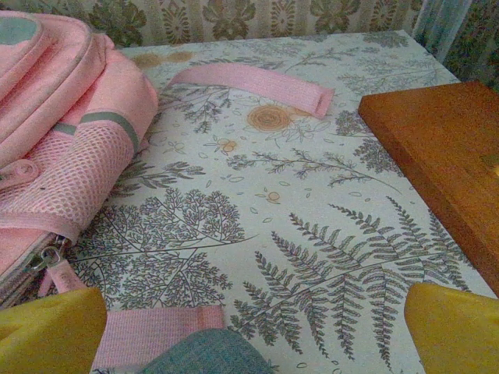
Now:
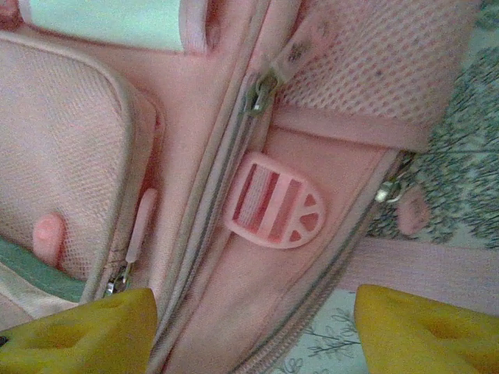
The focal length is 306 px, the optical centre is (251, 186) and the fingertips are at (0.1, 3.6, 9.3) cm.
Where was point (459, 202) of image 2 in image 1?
[118, 286]
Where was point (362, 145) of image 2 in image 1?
[24, 231]
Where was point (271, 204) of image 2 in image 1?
out of view
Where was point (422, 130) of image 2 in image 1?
[61, 220]
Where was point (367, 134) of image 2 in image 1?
[28, 222]
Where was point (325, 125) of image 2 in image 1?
[3, 221]
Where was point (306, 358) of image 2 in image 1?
out of view
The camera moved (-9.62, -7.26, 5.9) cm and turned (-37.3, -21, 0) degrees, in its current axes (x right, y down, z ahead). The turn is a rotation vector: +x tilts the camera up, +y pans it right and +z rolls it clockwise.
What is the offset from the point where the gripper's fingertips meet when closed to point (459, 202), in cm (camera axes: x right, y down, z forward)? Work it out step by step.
Same point in image 1: (118, 286)
Lens distortion: small
With the camera's turn undone = (118, 286) rotated by (37.3, 21, 0) degrees = (241, 77)
Shift in x = 241 - 459 = -218 px
Pixels from centre = 241 - 251 = -10 px
Depth = (focal length * move right - pixels from centre * move ahead) / shift = (306 * (-9.62) - (-10) * 5.9) / (-218) = (-2943.72 - (-59)) / (-218) = -2884.72 / (-218) = 13.2 cm
Right of the camera = (x - centre x) * depth / focal length = (459 - 251) * 13.2 / 306 = 9.0 cm
Down from the camera = (y - centre y) * depth / focal length = (202 - 186) * 13.2 / 306 = 0.7 cm
From the fingertips = (right, down, depth) - fingertips = (9.0, 0.7, 13.2) - (0.1, 3.6, 9.3) = (8.9, -2.9, 3.9) cm
Is that point where the fingertips would close? no
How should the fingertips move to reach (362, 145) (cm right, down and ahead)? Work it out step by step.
Same point in image 1: (24, 231)
Lens distortion: small
With the camera's turn undone = (24, 231) rotated by (37.3, 21, 0) degrees = (152, 26)
Shift in x = 152 - 362 = -210 px
Pixels from centre = 152 - 251 = -99 px
Depth = (focal length * move right - pixels from centre * move ahead) / shift = (306 * (-9.62) - (-99) * 5.9) / (-210) = (-2943.72 - (-584.1)) / (-210) = -2359.62 / (-210) = 11.2 cm
Right of the camera = (x - centre x) * depth / focal length = (362 - 251) * 11.2 / 306 = 4.1 cm
Down from the camera = (y - centre y) * depth / focal length = (145 - 186) * 11.2 / 306 = -1.5 cm
From the fingertips = (right, down, depth) - fingertips = (4.1, -1.5, 11.2) - (0.1, 3.6, 9.3) = (4.0, -5.1, 1.9) cm
Is that point where the fingertips would close? no
